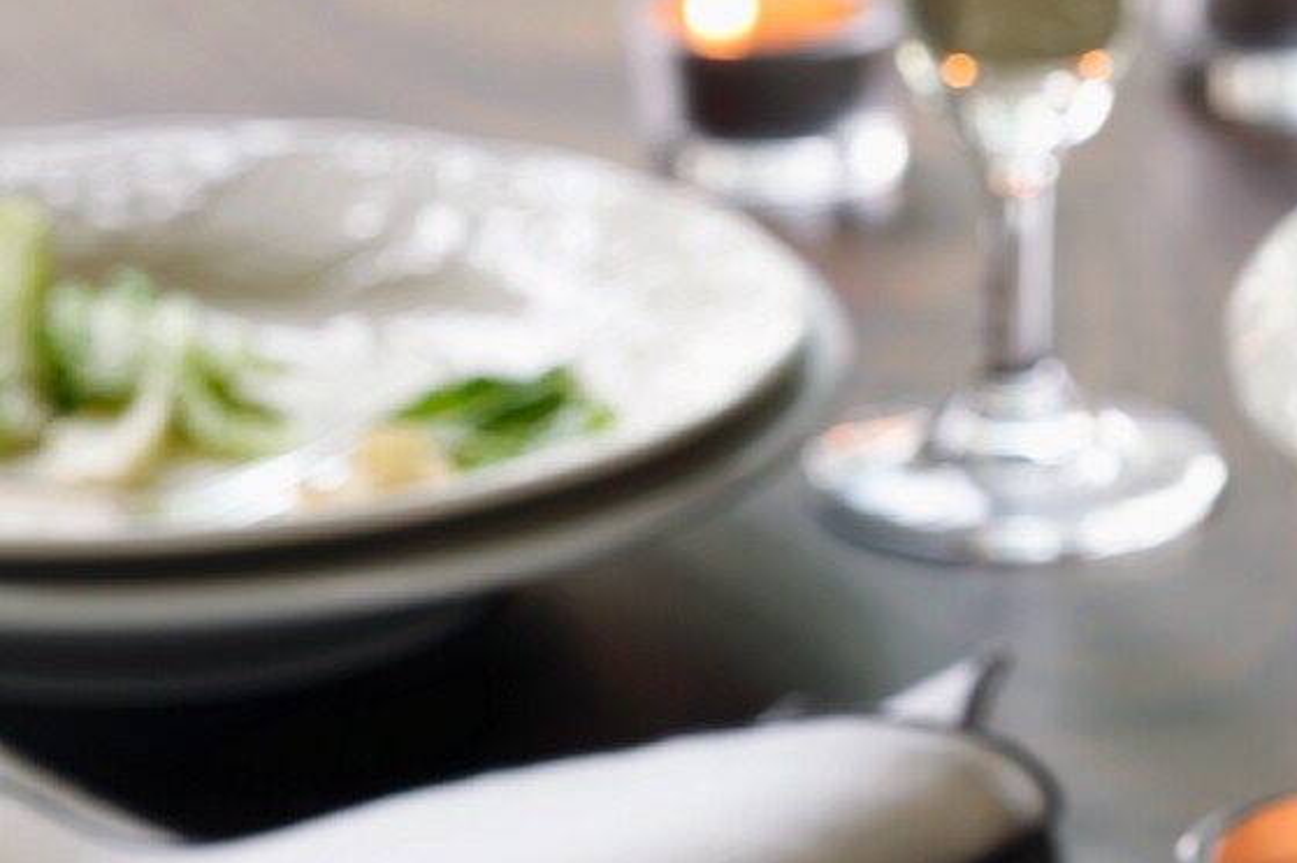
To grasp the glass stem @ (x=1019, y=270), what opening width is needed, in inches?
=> 0.5 inches
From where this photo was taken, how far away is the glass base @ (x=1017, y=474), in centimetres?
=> 83.6 centimetres
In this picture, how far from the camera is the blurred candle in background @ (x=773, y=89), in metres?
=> 0.983 metres
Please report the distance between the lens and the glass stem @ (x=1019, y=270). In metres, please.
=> 0.841 metres
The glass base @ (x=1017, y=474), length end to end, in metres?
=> 0.071 metres
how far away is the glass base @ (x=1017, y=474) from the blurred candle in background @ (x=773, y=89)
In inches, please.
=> 7.1 inches
